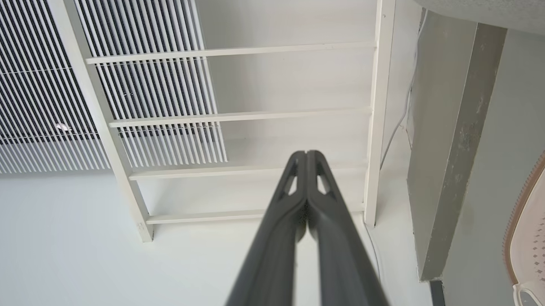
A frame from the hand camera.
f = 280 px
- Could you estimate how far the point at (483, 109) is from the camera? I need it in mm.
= 638
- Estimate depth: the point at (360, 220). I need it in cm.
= 102.0
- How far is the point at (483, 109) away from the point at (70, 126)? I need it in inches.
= 55.1
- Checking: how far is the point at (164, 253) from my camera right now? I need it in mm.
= 1107
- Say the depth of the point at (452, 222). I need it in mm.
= 822
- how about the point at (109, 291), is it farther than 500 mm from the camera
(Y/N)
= Y
